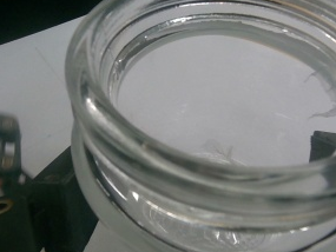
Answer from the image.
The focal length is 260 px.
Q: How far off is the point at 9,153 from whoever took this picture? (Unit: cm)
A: 14.8
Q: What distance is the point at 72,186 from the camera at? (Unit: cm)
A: 7.1
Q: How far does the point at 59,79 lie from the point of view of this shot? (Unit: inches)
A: 13.3
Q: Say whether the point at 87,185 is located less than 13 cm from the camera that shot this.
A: Yes
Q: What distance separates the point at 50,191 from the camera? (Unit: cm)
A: 6.8
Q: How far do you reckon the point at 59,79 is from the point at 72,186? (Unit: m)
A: 0.298
